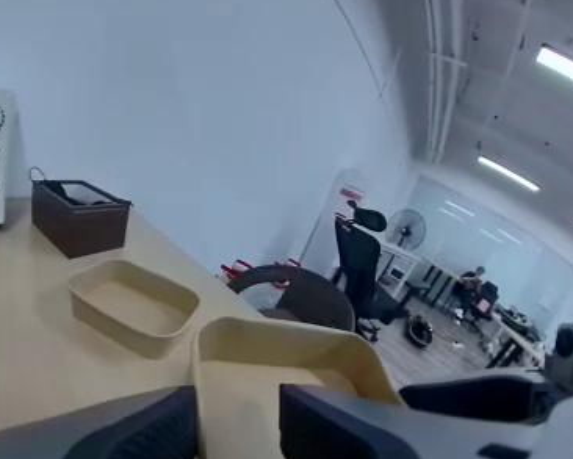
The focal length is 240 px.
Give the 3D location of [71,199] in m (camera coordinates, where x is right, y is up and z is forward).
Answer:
(-0.433, 0.080, 0.363)

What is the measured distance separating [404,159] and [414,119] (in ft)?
2.050

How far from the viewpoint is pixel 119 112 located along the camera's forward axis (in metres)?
0.572

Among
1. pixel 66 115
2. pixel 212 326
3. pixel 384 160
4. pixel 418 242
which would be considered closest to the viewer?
pixel 212 326

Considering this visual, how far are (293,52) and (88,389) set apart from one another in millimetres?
1409

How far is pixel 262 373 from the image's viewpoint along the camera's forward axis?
0.442 ft

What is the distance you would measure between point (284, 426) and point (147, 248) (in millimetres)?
484

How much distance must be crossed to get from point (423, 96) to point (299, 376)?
4.036 meters

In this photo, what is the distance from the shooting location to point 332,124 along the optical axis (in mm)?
1633

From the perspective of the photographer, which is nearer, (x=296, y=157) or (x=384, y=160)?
(x=296, y=157)

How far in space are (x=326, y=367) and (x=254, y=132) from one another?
43.18 inches

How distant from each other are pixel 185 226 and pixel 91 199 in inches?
22.01

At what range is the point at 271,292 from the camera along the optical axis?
110.3 centimetres

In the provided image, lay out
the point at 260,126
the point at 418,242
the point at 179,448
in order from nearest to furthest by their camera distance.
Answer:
the point at 179,448 → the point at 260,126 → the point at 418,242

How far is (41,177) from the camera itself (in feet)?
1.433

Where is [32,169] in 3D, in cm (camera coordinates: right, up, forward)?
(-66.0, 19.6, 40.9)

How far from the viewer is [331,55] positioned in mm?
1325

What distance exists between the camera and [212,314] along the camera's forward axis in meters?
0.342

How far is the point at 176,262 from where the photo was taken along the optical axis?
45.2 cm

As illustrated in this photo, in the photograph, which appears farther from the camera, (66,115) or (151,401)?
(66,115)

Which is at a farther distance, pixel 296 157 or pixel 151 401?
pixel 296 157

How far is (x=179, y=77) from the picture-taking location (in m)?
0.687

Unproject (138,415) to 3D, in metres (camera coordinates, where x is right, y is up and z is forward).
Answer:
(-0.046, -0.061, 0.052)
